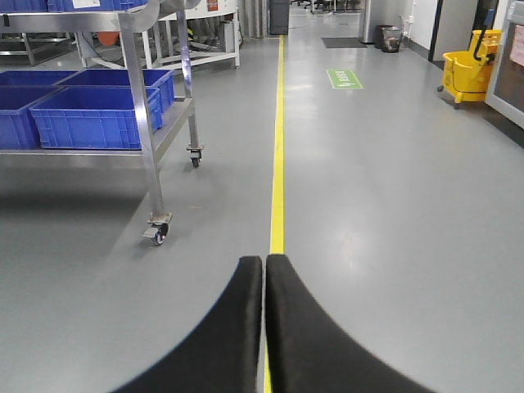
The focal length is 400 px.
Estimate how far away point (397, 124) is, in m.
2.881
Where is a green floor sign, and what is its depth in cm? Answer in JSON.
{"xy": [344, 77], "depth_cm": 403.9}
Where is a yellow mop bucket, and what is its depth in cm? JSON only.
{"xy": [470, 65], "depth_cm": 306.5}
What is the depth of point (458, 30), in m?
4.404
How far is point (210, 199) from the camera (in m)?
2.008
